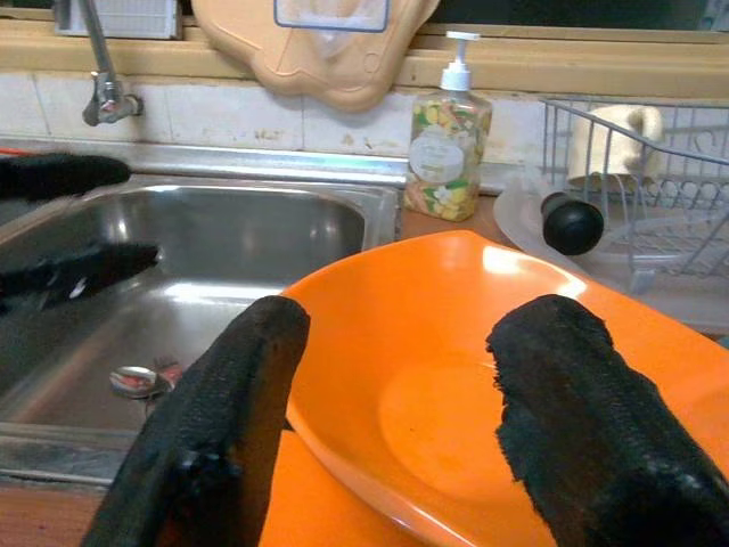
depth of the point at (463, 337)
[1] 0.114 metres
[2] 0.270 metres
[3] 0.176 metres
2

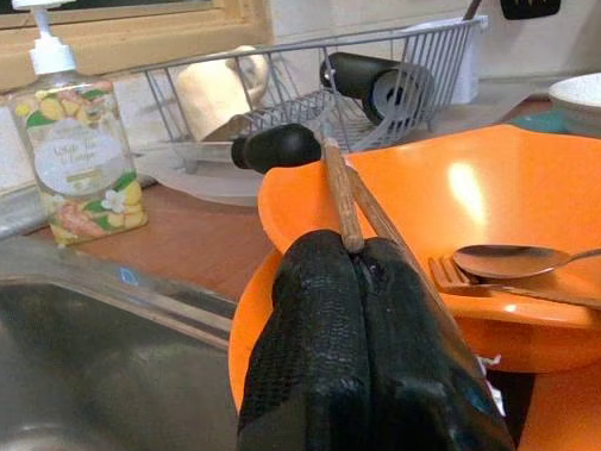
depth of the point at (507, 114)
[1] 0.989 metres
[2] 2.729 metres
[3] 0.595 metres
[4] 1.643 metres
3

